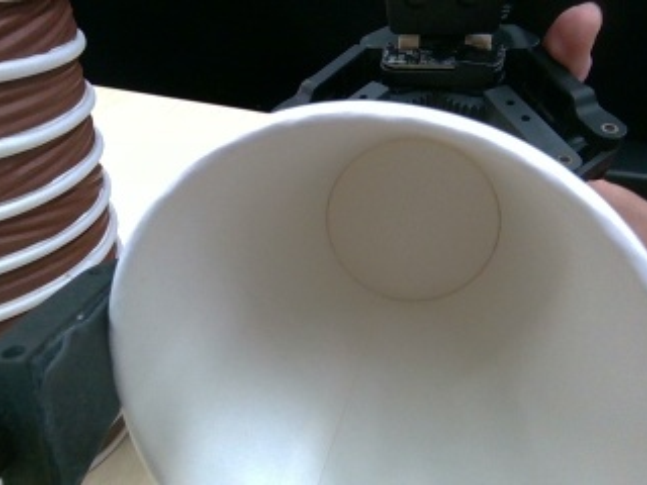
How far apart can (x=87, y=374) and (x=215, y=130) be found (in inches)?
16.92

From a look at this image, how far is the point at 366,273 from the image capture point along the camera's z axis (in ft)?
0.39

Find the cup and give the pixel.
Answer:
(409, 304)

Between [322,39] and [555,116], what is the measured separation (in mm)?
465

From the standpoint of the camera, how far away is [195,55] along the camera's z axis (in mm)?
606

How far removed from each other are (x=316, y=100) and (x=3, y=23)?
0.11 m

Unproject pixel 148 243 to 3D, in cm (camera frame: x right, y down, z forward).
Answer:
(-2.5, 0.0, 6.1)

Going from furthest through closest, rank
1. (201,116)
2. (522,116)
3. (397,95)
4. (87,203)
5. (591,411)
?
(201,116)
(397,95)
(522,116)
(87,203)
(591,411)

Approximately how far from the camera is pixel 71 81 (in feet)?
0.38

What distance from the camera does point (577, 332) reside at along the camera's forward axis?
6.7cm

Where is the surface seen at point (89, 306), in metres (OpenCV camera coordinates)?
(-0.033, 0.009, 0.061)

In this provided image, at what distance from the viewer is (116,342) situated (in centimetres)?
6.5

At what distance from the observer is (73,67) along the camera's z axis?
0.12m

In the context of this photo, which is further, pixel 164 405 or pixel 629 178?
pixel 629 178

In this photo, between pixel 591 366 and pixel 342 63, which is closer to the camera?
pixel 591 366

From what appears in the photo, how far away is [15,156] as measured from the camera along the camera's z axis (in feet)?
0.33

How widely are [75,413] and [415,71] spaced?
16.1 cm

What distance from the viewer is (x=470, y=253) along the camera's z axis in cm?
10.6
